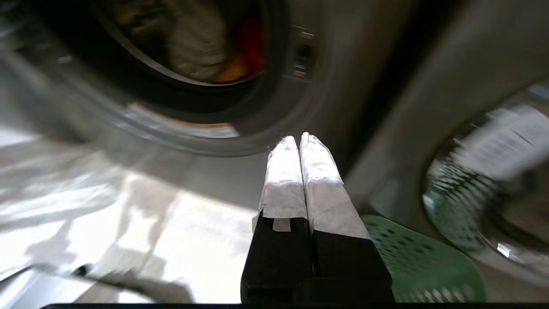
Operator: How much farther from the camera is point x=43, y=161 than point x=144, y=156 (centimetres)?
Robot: 16.6
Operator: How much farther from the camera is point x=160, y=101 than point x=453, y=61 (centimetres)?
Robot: 28.7
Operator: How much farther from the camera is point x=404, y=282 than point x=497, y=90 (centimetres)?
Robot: 43.5
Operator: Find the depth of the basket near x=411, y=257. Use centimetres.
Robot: 61.7
